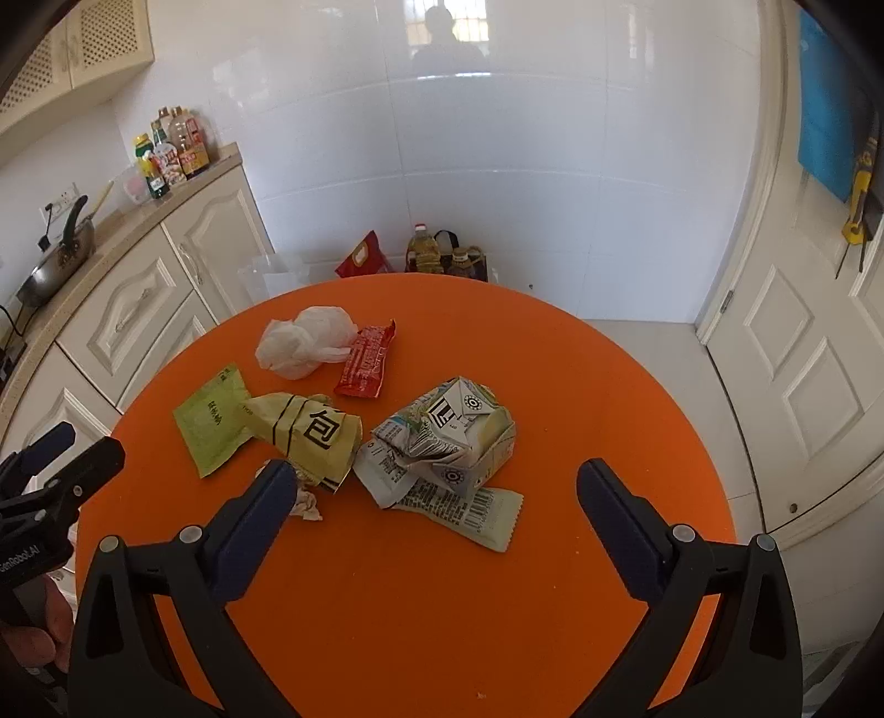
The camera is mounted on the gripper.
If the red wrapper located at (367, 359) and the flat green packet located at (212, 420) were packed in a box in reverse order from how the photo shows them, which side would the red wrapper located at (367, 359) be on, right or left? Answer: Left
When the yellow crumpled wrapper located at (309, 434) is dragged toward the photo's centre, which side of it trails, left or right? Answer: Left
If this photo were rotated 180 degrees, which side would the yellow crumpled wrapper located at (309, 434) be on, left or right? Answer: Right
